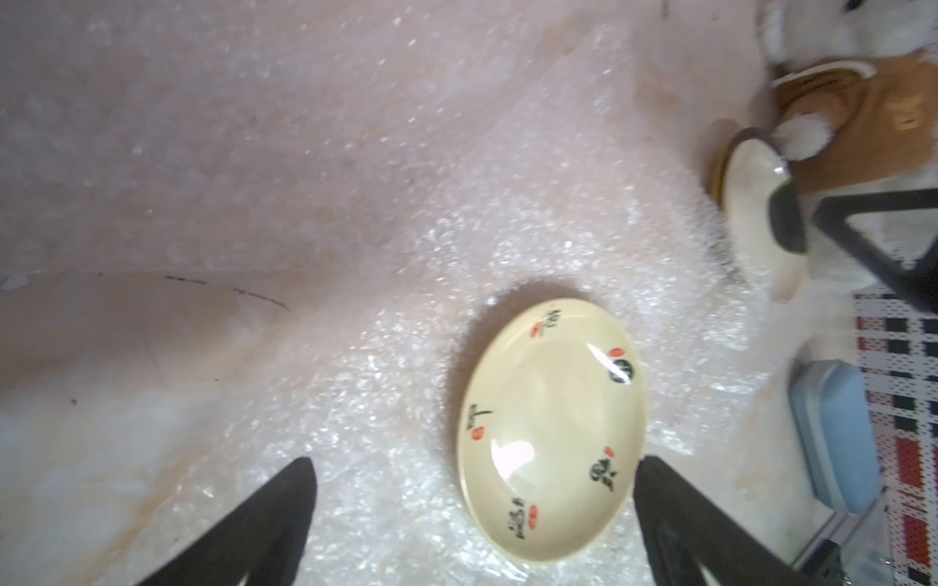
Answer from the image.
gripper lateral delta to the cream plate seen at x=553, y=431:
Right by 5 centimeters
approach-axis distance from the gripper tips to the cream plate seen at x=553, y=431:
10 centimeters
